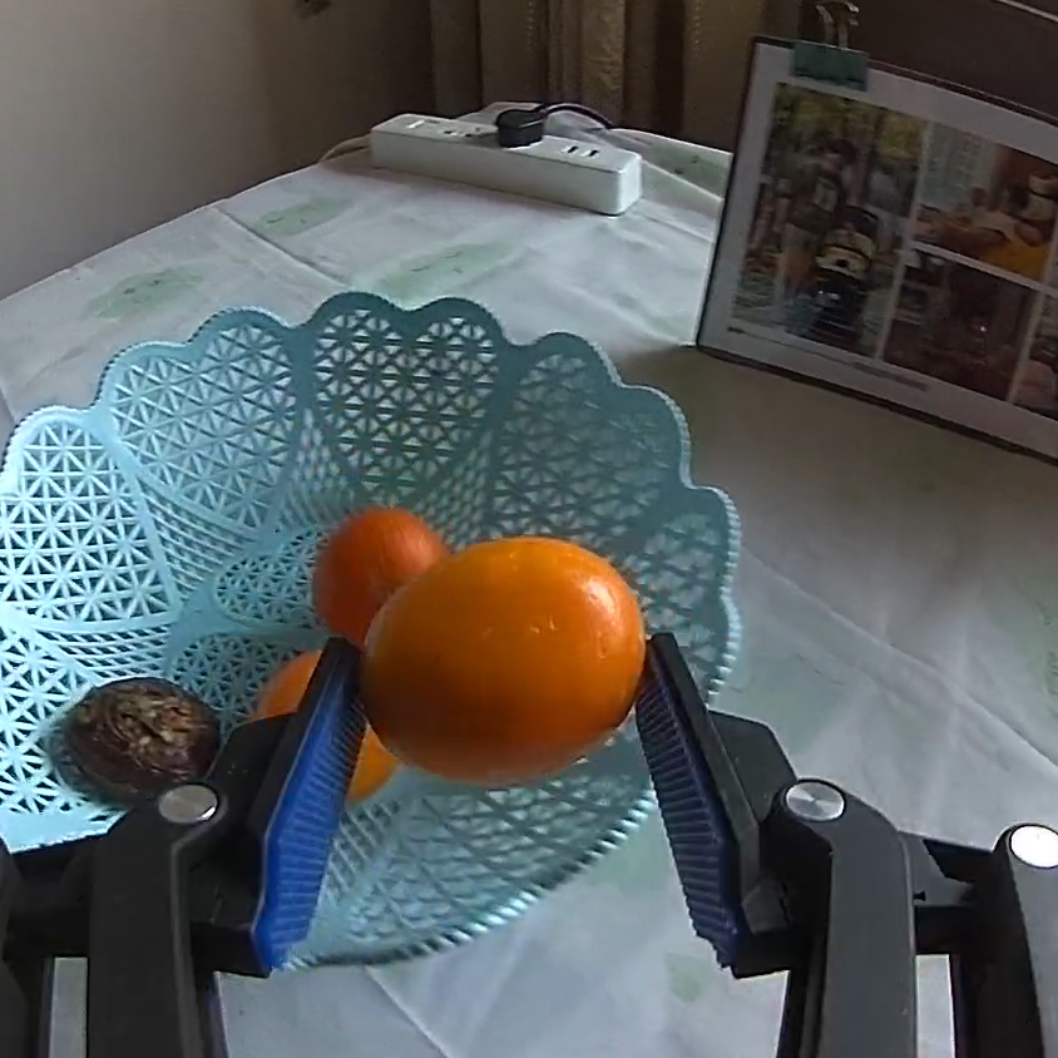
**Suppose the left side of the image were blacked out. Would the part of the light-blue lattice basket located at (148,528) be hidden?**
Yes.

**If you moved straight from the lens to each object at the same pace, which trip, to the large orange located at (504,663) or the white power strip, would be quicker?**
The large orange.

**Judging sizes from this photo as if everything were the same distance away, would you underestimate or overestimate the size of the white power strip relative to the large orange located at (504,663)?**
Underestimate.

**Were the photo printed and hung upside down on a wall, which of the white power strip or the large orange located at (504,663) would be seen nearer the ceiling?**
The large orange.

